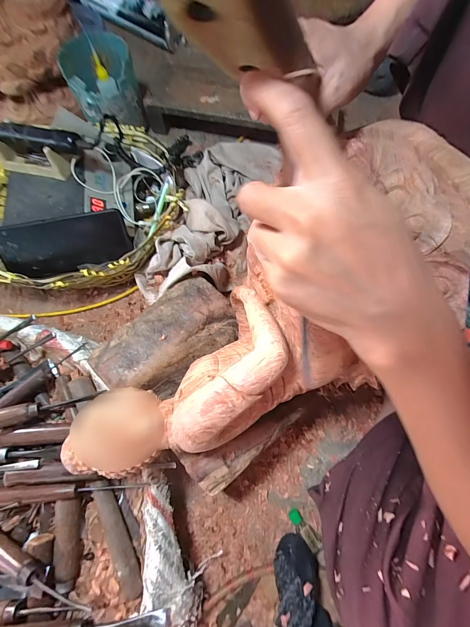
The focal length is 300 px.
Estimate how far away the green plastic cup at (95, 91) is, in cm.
47.2
